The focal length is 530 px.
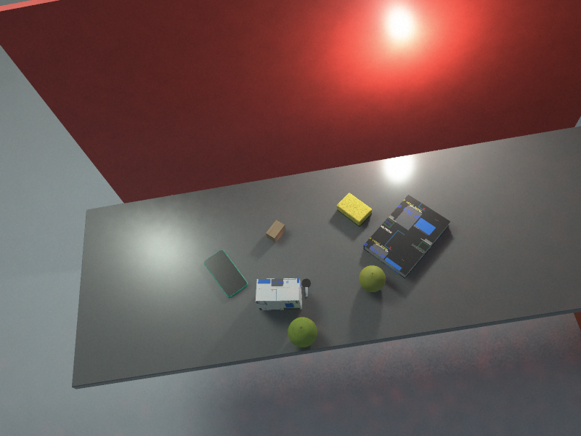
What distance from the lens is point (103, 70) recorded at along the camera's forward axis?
148.4 cm

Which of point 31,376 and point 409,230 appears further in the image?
point 31,376

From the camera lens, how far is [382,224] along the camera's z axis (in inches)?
59.77

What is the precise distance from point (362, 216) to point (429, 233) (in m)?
0.194

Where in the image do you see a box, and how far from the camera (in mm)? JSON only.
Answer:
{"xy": [279, 293], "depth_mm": 1401}

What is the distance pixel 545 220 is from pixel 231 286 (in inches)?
35.93

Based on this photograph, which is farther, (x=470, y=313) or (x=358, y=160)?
(x=358, y=160)

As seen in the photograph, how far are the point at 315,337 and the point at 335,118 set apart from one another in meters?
0.778

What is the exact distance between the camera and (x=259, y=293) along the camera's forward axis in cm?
140.8

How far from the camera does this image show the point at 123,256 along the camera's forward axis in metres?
1.597

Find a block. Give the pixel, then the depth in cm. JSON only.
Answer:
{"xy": [276, 231], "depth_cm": 154.1}

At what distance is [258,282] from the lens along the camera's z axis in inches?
56.06

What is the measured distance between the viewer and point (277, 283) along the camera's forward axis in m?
1.416

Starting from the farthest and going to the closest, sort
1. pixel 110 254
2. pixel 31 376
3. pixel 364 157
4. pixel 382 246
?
pixel 31 376
pixel 364 157
pixel 110 254
pixel 382 246

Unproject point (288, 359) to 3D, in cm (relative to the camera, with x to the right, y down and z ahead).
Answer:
(-0.8, 61.0, 226.8)

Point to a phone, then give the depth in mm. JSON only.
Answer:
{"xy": [226, 273], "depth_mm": 1520}

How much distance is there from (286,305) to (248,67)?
27.41 inches

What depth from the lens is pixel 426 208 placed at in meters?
1.525

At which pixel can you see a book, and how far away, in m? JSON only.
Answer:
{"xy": [406, 235], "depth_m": 1.490}

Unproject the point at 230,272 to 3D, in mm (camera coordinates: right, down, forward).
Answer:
(-173, 157, 1520)

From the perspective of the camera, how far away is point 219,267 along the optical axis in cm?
153.1
